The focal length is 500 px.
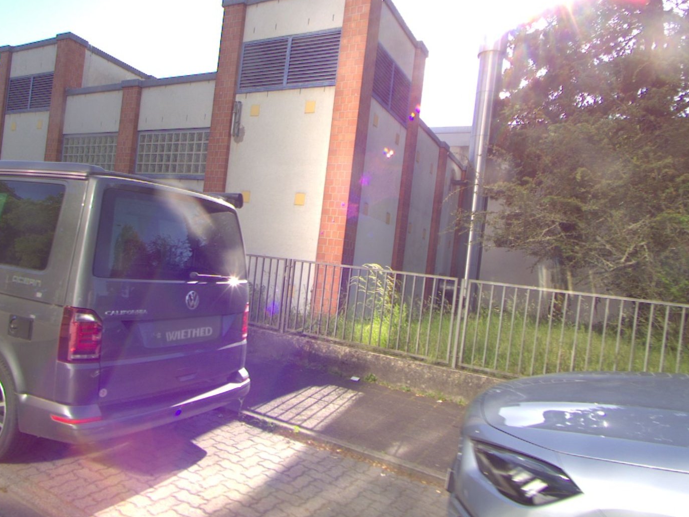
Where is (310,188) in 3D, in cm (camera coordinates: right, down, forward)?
(-61, -120, 888)

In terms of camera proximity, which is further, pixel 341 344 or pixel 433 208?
pixel 433 208

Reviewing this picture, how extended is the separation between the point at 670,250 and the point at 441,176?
5963 mm

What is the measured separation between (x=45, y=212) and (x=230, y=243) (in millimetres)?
1365

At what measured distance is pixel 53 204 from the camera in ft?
9.75

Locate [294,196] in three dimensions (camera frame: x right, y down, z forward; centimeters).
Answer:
(-93, -109, 907)

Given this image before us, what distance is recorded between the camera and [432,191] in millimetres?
13257

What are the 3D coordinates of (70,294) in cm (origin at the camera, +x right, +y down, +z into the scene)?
(-159, 20, 273)

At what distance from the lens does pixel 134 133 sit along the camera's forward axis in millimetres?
10854

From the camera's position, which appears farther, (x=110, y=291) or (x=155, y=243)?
(x=155, y=243)

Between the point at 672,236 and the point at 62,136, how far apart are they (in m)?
13.2

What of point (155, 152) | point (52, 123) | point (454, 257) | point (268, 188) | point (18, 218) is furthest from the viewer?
point (454, 257)

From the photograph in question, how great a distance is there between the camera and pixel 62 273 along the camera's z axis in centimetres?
277

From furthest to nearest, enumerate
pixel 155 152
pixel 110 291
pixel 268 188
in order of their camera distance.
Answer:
pixel 155 152
pixel 268 188
pixel 110 291

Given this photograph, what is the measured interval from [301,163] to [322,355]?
12.1 feet

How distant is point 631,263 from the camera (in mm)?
8319

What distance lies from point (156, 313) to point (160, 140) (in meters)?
8.56

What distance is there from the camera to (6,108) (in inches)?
520

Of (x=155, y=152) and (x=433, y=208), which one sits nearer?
(x=155, y=152)

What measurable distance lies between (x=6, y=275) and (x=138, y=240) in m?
0.85

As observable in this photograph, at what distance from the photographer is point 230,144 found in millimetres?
9700

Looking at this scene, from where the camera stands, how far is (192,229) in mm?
3556

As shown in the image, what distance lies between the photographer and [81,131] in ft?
38.4
